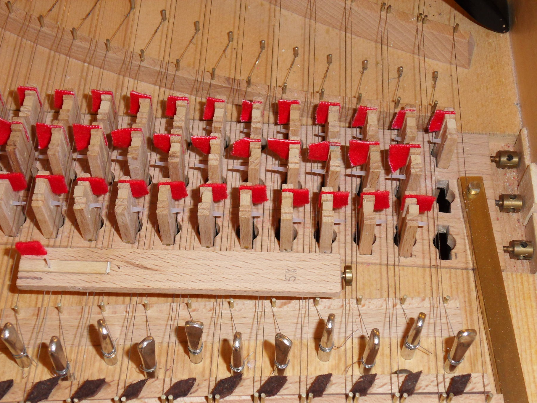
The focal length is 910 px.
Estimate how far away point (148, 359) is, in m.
0.28
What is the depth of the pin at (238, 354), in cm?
27.8
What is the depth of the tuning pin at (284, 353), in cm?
27.8
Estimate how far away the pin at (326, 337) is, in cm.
28.1
